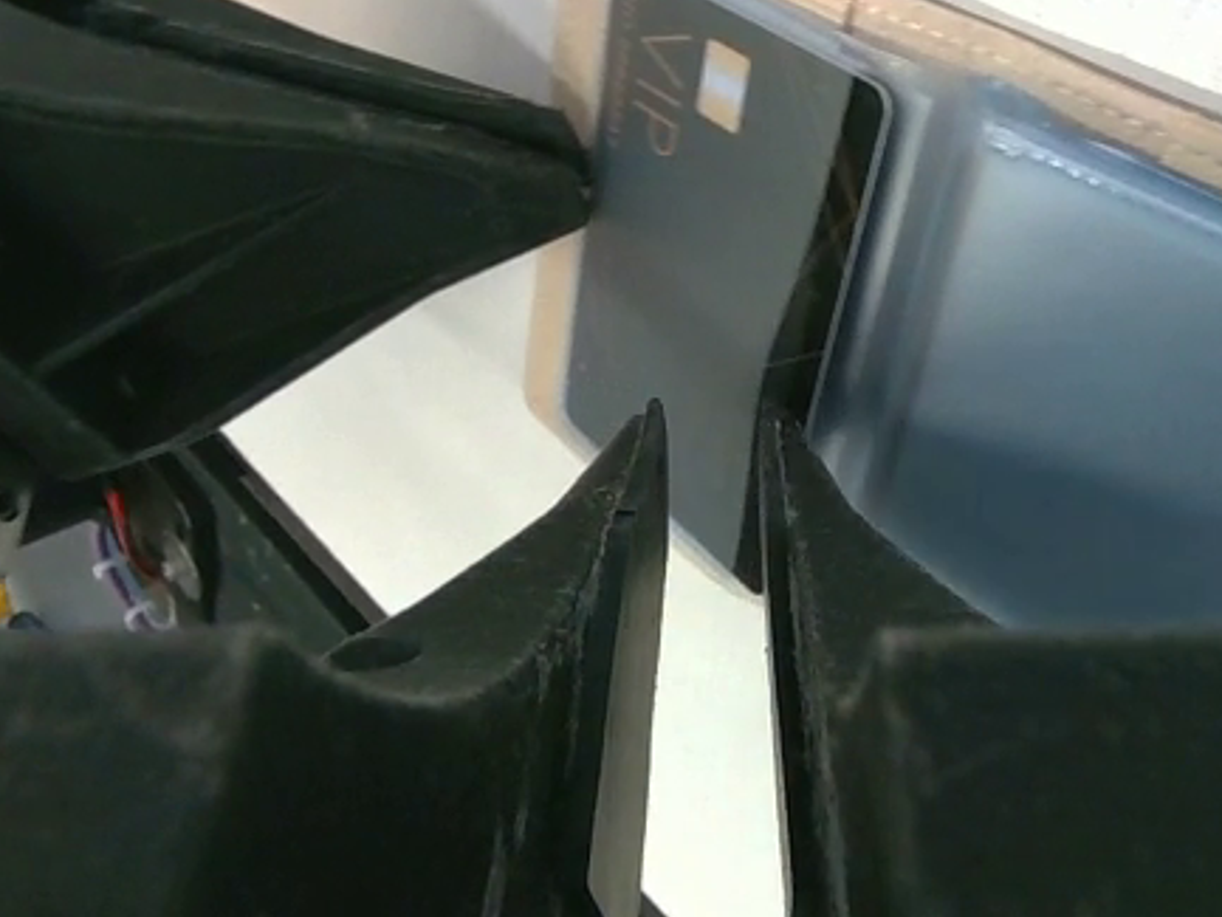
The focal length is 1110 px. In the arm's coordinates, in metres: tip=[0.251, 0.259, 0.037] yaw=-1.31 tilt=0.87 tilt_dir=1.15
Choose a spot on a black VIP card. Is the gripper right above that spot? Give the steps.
Black VIP card: pixel (735, 148)
Going straight down, the gripper lands at: (781, 408)
Gap right in the picture ~ -0.010 m
Gap up in the picture ~ 0.037 m
Picture right, in the arm's axes = (cos(yaw), sin(yaw)) = (cos(-1.31), sin(-1.31)) = (0.258, -0.966)
Picture up, in the arm's axes = (-sin(yaw), cos(yaw)) = (0.966, 0.258)
Move = gap right * picture right + gap up * picture up = -0.010 * (0.258, -0.966) + 0.037 * (0.966, 0.258) = (0.033, 0.019) m
New position = tip + move = (0.251, 0.259) + (0.033, 0.019) = (0.284, 0.278) m
Length of the move = sqrt(0.033**2 + 0.019**2) = 0.038 m
Lined up (within 0.02 m)? 0.038 >= 0.02, so no
